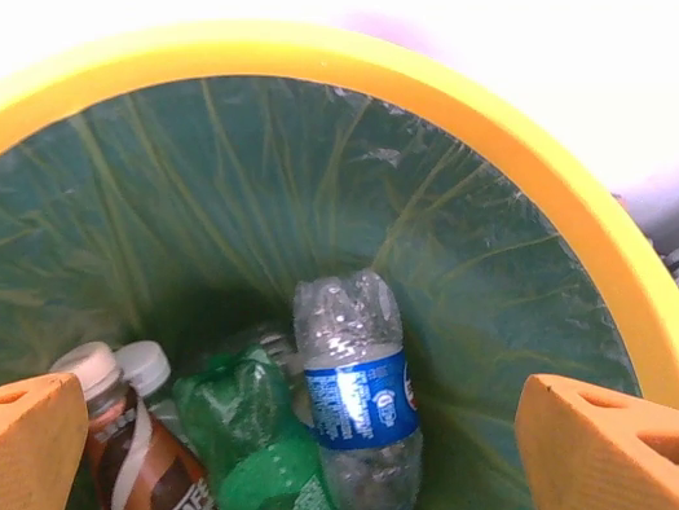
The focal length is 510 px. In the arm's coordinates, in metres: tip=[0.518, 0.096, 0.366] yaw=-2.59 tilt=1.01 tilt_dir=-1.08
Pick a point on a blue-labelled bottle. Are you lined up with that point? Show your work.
Blue-labelled bottle: at (357, 392)
Spot straight below the gripper: (271, 472)
Offset right in the picture ≈ 0.042 m
Offset up in the picture ≈ 0.035 m
Picture right, in the arm's axes = (cos(yaw), sin(yaw)) = (cos(-2.59), sin(-2.59)) = (-0.852, -0.524)
Picture up, in the arm's axes = (-sin(yaw), cos(yaw)) = (0.524, -0.852)
Move = offset right × picture right + offset up × picture up = 0.042 × (-0.852, -0.524) + 0.035 × (0.524, -0.852) = (-0.017, -0.052) m
Goal = tip + move = (0.518, 0.096) + (-0.017, -0.052) = (0.501, 0.044) m
Distance to move = √((-0.017)² + (-0.052)²) = 0.055 m
Lined up (within 0.02 m)? 0.055 ≥ 0.02, so no
